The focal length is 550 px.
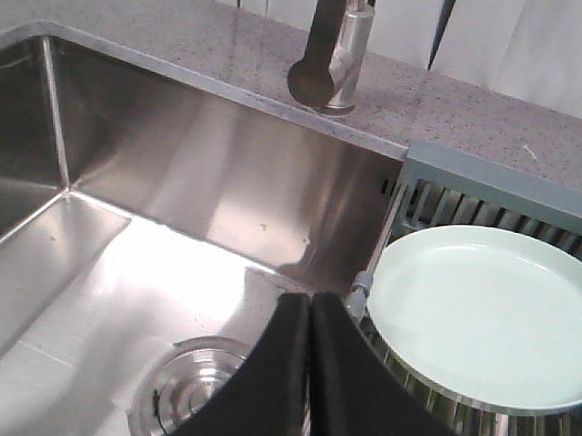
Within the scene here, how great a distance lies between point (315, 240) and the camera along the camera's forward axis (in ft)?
1.826

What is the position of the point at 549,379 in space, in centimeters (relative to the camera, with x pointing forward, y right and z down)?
(35.4, 16.7, 10.4)

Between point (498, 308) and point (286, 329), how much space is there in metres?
0.349

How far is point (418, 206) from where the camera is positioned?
47.6 cm

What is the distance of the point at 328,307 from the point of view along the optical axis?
107 millimetres

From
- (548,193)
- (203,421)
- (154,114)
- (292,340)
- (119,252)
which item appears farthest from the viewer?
(119,252)

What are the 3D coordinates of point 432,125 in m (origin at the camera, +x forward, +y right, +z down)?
(0.507, 0.133, -0.087)

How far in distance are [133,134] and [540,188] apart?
39.9 centimetres

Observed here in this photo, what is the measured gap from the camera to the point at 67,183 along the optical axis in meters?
0.651

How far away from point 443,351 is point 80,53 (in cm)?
43.6

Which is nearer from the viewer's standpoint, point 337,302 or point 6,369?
point 337,302

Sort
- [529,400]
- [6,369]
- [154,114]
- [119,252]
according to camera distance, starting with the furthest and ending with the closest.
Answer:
[119,252], [154,114], [6,369], [529,400]

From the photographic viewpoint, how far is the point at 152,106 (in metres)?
0.547

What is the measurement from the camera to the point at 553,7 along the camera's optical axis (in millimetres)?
523

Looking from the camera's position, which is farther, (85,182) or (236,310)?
(85,182)

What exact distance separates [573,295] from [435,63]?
0.301 metres

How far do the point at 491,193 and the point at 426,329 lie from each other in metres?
0.133

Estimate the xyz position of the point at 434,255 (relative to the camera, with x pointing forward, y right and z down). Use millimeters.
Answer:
(451, 119, 31)

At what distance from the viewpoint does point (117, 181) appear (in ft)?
2.064

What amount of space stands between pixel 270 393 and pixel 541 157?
48.3 centimetres

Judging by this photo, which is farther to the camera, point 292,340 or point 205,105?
point 205,105

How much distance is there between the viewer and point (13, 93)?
0.544 metres

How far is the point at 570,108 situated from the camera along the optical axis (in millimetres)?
569
